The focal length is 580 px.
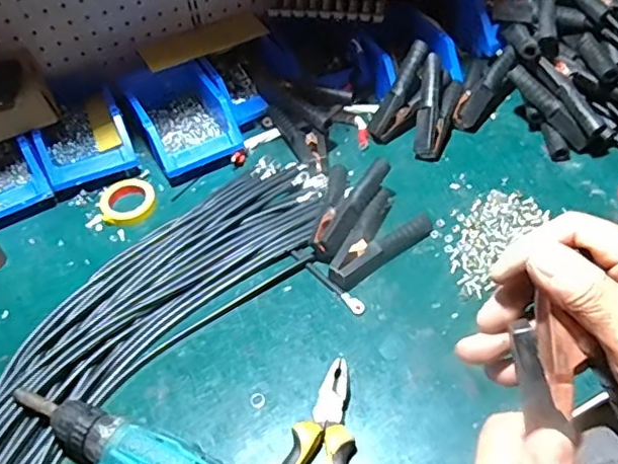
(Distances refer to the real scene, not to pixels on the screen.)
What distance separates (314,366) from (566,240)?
1.188 ft

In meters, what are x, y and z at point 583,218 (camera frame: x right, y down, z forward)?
(0.139, -0.007, 0.290)

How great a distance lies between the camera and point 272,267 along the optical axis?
2.254ft

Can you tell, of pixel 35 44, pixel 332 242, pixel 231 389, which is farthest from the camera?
pixel 35 44

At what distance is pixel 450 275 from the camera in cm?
65.3

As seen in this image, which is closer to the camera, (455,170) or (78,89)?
(455,170)

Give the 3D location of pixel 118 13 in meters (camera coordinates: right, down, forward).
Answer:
(-0.275, -0.315, 0.836)

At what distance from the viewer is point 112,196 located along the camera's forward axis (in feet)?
2.531

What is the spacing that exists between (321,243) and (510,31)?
0.423m

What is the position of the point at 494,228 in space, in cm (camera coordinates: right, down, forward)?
(22.1, -0.4, 68.4)

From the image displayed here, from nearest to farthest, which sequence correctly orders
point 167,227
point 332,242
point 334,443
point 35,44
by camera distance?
point 334,443 → point 332,242 → point 167,227 → point 35,44

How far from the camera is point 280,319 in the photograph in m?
0.642

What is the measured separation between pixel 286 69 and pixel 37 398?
21.55 inches

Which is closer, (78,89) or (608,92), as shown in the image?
(608,92)

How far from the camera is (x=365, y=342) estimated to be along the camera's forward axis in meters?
0.609

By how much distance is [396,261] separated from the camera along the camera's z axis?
2.222ft

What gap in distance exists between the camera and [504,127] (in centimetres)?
82.2

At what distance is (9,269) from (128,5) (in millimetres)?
407

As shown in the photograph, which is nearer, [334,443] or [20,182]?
[334,443]

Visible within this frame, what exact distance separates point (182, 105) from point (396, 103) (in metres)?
0.330

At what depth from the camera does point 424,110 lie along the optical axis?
0.779 m

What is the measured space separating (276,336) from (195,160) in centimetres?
28.5

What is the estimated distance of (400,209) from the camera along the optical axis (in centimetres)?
72.9
